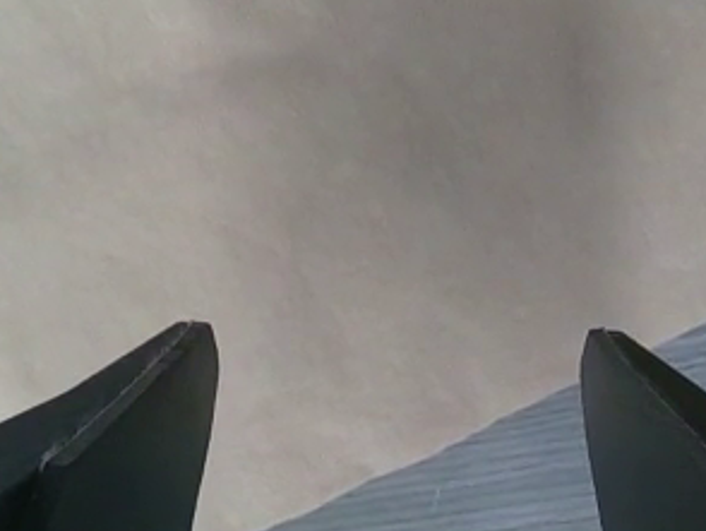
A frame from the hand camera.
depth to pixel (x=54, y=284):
212 millimeters.
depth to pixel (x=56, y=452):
93 millimeters.
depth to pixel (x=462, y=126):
178 millimeters.
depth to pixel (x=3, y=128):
202 millimeters.
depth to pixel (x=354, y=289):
195 millimeters.
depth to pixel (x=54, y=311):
214 millimeters.
